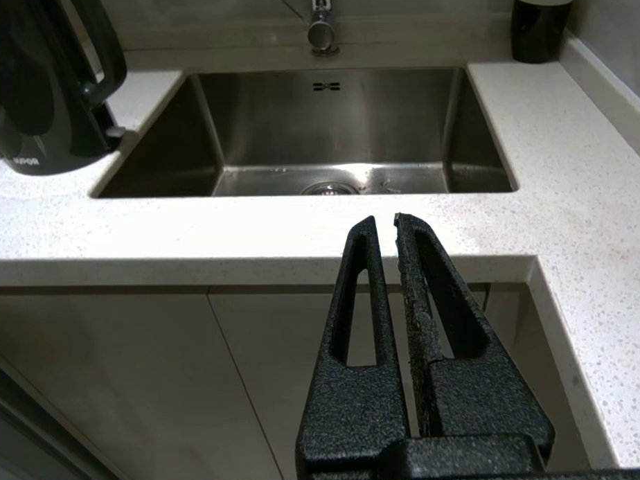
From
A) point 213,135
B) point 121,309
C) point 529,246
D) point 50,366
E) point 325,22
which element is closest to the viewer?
point 529,246

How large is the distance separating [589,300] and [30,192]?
23.77 inches

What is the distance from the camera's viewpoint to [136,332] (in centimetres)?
55.5

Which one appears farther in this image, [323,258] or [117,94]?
[117,94]

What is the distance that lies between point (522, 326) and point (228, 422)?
474 millimetres

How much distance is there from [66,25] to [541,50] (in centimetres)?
66.4

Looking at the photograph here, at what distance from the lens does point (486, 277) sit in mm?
430

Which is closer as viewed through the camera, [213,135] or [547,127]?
[547,127]

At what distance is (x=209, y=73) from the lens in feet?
2.626

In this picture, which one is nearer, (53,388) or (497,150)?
(497,150)

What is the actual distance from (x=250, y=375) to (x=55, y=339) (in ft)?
0.791

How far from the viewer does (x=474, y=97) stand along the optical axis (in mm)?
669

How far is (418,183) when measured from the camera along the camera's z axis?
0.850 m

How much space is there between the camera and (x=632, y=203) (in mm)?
441

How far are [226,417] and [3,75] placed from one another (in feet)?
1.716

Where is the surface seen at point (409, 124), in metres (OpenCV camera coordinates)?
(0.170, -0.218, 0.831)

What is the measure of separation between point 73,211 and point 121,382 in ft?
0.868

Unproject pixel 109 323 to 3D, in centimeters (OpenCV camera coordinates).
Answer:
(-24.8, 9.9, 54.7)

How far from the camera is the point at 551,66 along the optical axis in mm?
700

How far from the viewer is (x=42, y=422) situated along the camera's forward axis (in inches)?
29.20

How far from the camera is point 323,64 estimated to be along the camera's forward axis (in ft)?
2.577

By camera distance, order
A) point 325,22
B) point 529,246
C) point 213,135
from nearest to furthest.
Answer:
point 529,246 → point 325,22 → point 213,135

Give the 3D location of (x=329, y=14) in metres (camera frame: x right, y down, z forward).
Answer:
(0.016, -0.377, 0.745)
